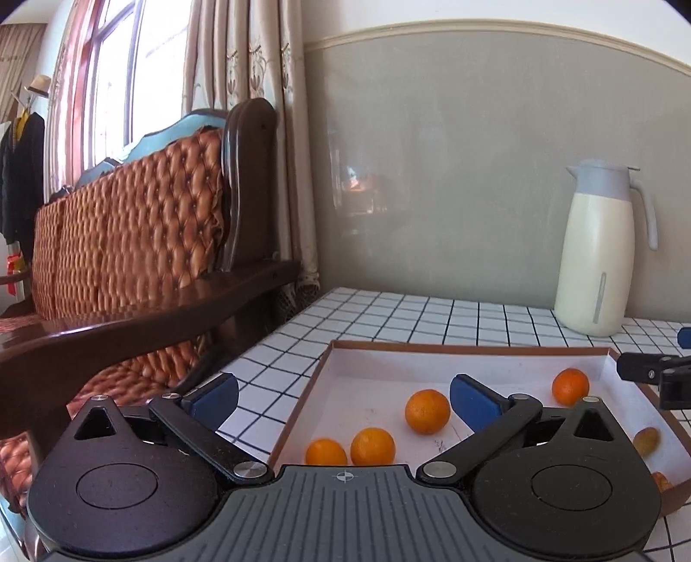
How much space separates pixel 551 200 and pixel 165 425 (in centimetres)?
63.6

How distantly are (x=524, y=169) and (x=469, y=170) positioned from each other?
10.8cm

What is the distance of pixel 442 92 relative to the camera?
1.669ft

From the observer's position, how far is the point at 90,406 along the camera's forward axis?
2.85 inches

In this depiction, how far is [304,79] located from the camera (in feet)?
1.859

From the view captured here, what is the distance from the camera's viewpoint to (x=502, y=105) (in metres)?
0.472

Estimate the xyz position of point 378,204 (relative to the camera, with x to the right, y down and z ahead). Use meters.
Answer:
(0.065, -0.190, 0.630)

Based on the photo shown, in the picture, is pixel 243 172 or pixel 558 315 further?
pixel 243 172

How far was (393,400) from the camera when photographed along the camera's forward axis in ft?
1.016

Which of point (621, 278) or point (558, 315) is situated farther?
point (558, 315)

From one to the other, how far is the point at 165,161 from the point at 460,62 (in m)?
0.647

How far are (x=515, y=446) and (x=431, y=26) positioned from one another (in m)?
0.714

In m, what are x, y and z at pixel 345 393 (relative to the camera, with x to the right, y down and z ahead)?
(0.000, 0.096, 0.323)

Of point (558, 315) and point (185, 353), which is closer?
point (558, 315)

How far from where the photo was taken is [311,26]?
1.840ft

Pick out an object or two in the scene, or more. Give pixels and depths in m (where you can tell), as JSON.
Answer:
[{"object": "small yellow-brown fruit", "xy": [647, 440]}, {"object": "dark wood bench", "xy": [143, 242], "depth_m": 0.618}, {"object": "box", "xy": [474, 352], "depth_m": 0.315}]

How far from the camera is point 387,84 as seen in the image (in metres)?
0.541

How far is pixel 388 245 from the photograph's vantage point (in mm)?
647
